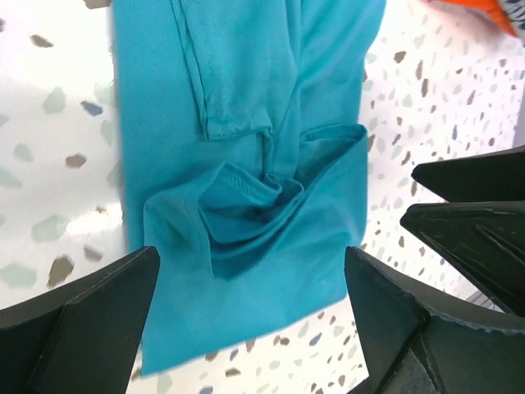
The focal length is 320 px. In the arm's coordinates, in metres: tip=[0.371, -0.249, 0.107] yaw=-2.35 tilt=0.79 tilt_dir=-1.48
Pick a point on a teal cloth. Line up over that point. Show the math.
Teal cloth: at (244, 139)
Spot straight below the gripper: (208, 223)
Error right in the picture ~ 0.049 m
Error up in the picture ~ 0.043 m
Picture right, in the arm's axes = (cos(yaw), sin(yaw)) = (cos(-2.35), sin(-2.35)) = (-0.703, -0.711)
Picture up, in the arm's axes = (-sin(yaw), cos(yaw)) = (0.711, -0.703)
Move = error right * picture right + error up * picture up = 0.049 * (-0.703, -0.711) + 0.043 * (0.711, -0.703) = (-0.004, -0.065) m
New position = tip + move = (0.371, -0.249) + (-0.004, -0.065) = (0.367, -0.314) m
Length of the move = sqrt((-0.004)**2 + (-0.065)**2) = 0.065 m
Lined up before the move (within 0.02 m)? 0.065 >= 0.02, so no
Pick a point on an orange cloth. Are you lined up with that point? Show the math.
Orange cloth: at (496, 16)
Spot straight below the gripper: (208, 223)
Error right in the picture ~ 0.361 m
Error up in the picture ~ 0.168 m
Picture right, in the arm's axes = (cos(yaw), sin(yaw)) = (cos(-2.35), sin(-2.35)) = (-0.703, -0.711)
Picture up, in the arm's axes = (-sin(yaw), cos(yaw)) = (0.711, -0.703)
Move = error right * picture right + error up * picture up = 0.361 * (-0.703, -0.711) + 0.168 * (0.711, -0.703) = (-0.134, -0.375) m
New position = tip + move = (0.371, -0.249) + (-0.134, -0.375) = (0.237, -0.624) m
Length of the move = sqrt((-0.134)**2 + (-0.375)**2) = 0.398 m
Lined up (within 0.02 m)? 0.398 >= 0.02, so no
